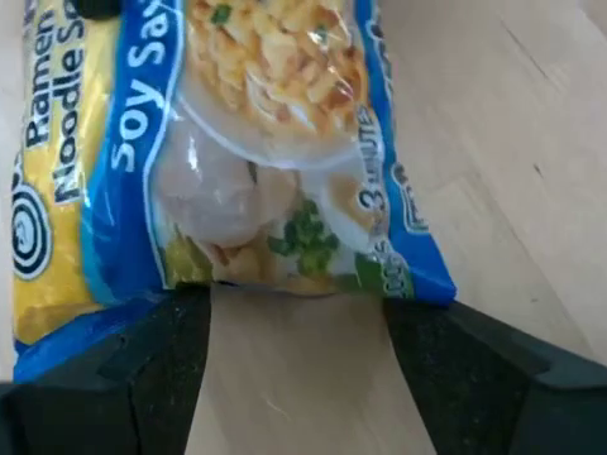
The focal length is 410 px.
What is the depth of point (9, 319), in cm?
13.5
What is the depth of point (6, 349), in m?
0.133
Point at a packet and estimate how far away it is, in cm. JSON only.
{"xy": [209, 171], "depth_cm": 7.9}
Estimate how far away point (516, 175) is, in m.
0.106
